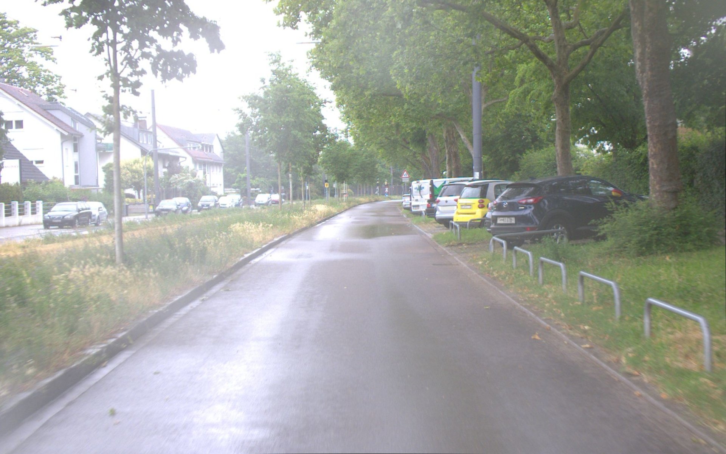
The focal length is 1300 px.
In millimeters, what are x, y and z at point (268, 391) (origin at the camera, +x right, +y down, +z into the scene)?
(-670, 1218, 9432)

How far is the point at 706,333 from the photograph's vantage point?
11.0 m

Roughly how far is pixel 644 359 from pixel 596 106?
33.4 m

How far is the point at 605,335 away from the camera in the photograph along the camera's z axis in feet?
39.9

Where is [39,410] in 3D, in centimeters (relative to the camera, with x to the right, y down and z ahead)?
(-213, 124, 858)

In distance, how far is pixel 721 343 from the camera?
972cm

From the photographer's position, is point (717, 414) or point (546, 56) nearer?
point (717, 414)

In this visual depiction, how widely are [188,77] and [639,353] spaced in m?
9.66

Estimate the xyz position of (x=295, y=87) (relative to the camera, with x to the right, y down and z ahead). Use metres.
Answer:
(-2.49, -5.15, 49.92)

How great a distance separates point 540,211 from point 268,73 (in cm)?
2553

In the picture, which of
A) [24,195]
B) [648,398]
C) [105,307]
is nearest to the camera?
[648,398]

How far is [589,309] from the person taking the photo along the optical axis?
13953 millimetres

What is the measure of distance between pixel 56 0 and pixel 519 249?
10.6 meters

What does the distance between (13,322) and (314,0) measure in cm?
2567

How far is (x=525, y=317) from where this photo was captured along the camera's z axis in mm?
14363

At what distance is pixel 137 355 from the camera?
446 inches

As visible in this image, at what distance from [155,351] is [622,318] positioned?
15.1 ft

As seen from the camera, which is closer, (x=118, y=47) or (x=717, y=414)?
(x=717, y=414)

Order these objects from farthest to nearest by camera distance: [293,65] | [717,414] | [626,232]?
[293,65]
[626,232]
[717,414]

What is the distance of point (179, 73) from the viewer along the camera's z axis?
18513 millimetres

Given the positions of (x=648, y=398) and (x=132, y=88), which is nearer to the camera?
(x=648, y=398)

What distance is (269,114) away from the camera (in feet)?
166

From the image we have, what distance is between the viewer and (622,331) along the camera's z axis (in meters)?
12.0
